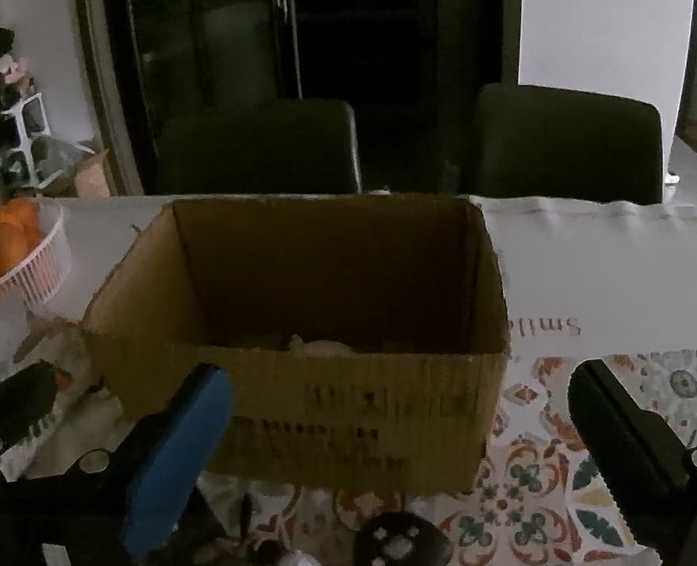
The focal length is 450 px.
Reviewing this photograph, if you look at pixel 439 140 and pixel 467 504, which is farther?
pixel 439 140

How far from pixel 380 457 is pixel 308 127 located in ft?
1.786

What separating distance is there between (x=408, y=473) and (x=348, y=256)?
162mm

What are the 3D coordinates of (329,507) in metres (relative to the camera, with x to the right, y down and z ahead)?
(-0.017, 0.157, 0.287)

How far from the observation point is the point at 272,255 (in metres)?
0.347

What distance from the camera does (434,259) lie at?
330 millimetres

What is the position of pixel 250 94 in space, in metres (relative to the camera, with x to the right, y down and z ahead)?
(-0.371, -0.676, 1.512)

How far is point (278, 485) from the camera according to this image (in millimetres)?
301

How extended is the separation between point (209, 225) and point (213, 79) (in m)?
1.413

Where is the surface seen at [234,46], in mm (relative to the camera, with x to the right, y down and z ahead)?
(-426, -822, 1404)

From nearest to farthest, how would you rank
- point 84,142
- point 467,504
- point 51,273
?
point 467,504, point 51,273, point 84,142

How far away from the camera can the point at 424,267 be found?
33.5cm

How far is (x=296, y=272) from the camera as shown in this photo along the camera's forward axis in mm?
355

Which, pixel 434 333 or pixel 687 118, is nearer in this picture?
pixel 434 333

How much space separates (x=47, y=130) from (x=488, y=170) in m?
1.818

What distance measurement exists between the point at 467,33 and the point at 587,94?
847mm

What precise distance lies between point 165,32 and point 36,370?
1.690 m

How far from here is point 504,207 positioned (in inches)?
22.62

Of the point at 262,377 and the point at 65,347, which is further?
the point at 65,347

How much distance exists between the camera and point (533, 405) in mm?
333

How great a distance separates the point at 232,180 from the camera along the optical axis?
27.84 inches

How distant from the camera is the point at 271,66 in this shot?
1430mm

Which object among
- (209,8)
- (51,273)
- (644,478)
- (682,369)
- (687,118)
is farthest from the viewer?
(687,118)
